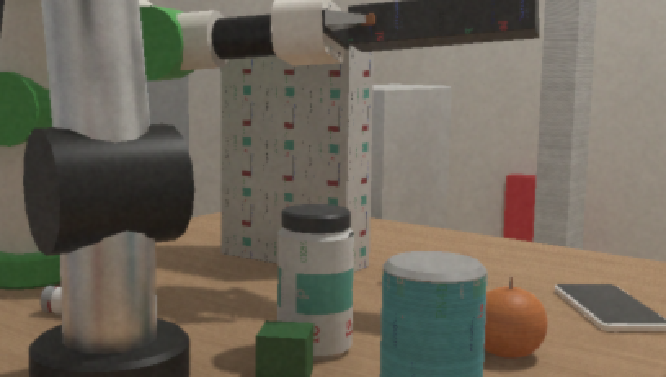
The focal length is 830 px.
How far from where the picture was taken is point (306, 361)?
63.3cm

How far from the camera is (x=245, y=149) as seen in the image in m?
1.016

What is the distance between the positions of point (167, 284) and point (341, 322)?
11.38 inches

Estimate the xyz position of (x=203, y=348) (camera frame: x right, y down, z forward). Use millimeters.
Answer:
(-112, 138, 718)

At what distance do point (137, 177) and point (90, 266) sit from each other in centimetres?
7.3

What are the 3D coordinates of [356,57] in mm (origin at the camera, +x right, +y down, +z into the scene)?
(26, -147, 935)

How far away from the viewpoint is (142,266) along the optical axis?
1.998 ft

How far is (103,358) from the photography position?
59.4 centimetres

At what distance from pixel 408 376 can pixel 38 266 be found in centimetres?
51.6

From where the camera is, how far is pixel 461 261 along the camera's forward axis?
53.3 cm

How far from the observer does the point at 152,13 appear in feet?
2.785

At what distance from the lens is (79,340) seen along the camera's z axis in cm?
60.4

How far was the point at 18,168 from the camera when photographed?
88.1 centimetres
